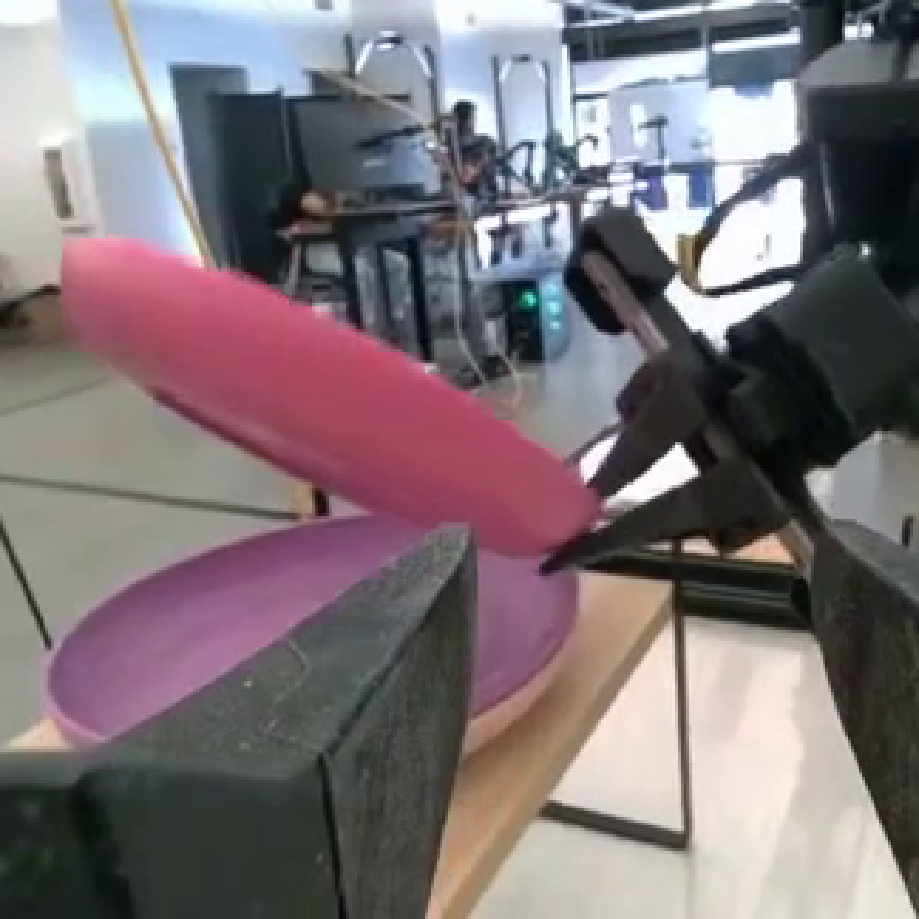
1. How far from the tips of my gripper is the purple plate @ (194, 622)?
Roughly 12.9in.
